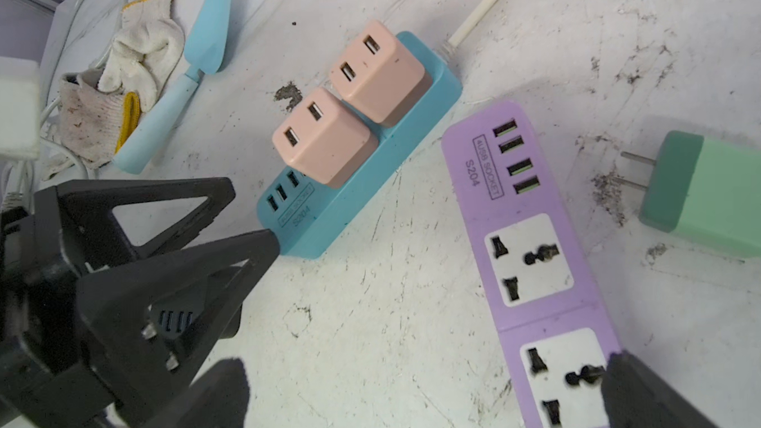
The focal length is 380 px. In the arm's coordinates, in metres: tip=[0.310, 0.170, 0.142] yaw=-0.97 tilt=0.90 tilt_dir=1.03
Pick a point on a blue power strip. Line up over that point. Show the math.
Blue power strip: at (305, 210)
Spot straight below the gripper: (513, 337)
Error right in the image: about -0.129 m
Error up in the image: about 0.067 m
Image right, in the arm's axes = (cos(yaw), sin(yaw)) = (cos(-0.97), sin(-0.97)) = (0.565, -0.825)
Image up, in the arm's axes = (-sin(yaw), cos(yaw)) = (0.825, 0.565)
Move = error right * image right + error up * image up = -0.129 * (0.565, -0.825) + 0.067 * (0.825, 0.565) = (-0.018, 0.144) m
Goal = tip + move = (0.310, 0.170) + (-0.018, 0.144) = (0.292, 0.314) m
Distance to move = sqrt((-0.018)^2 + 0.144^2) = 0.145 m
Lined up before the move (within 0.02 m)? 0.145 >= 0.02, so no
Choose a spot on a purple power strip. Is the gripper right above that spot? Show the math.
Purple power strip: at (500, 175)
Spot straight below the gripper: (513, 337)
Error right in the image: about 0.000 m
Error up in the image: about 0.073 m
Image right, in the arm's axes = (cos(yaw), sin(yaw)) = (cos(-0.97), sin(-0.97)) = (0.565, -0.825)
Image up, in the arm's axes = (-sin(yaw), cos(yaw)) = (0.825, 0.565)
Move = error right * image right + error up * image up = 0.000 * (0.565, -0.825) + 0.073 * (0.825, 0.565) = (0.060, 0.041) m
Goal = tip + move = (0.310, 0.170) + (0.060, 0.041) = (0.370, 0.211) m
Distance to move = sqrt(0.060^2 + 0.041^2) = 0.073 m
Lined up (within 0.02 m)? 0.073 >= 0.02, so no
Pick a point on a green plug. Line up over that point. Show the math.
Green plug: at (717, 187)
Spot straight below the gripper: (513, 337)
Error right in the image: about 0.090 m
Error up in the image: about 0.057 m
Image right, in the arm's axes = (cos(yaw), sin(yaw)) = (cos(-0.97), sin(-0.97)) = (0.565, -0.825)
Image up, in the arm's axes = (-sin(yaw), cos(yaw)) = (0.825, 0.565)
Move = error right * image right + error up * image up = 0.090 * (0.565, -0.825) + 0.057 * (0.825, 0.565) = (0.098, -0.042) m
Goal = tip + move = (0.310, 0.170) + (0.098, -0.042) = (0.408, 0.128) m
Distance to move = sqrt(0.098^2 + (-0.042)^2) = 0.107 m
Lined up before the move (within 0.02 m)? 0.107 >= 0.02, so no
